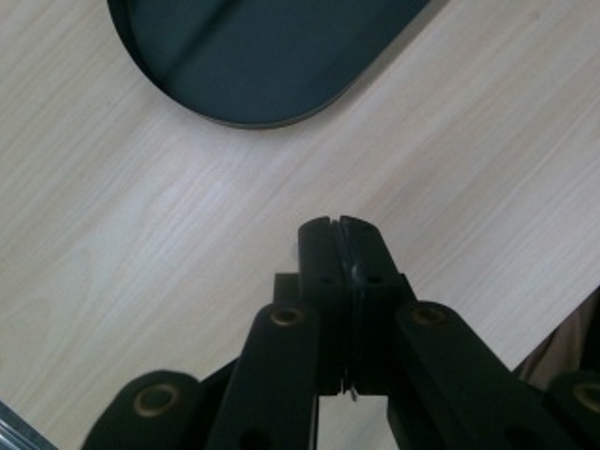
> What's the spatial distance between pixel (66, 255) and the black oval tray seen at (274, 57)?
approx. 17.7 cm
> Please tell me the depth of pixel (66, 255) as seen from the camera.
approx. 25.2 cm
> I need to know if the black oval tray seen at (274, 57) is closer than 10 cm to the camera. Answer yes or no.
no
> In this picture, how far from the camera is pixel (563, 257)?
approx. 25.9 cm
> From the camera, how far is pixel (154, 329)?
approx. 25.8 cm
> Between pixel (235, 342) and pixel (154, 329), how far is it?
approx. 5.2 cm
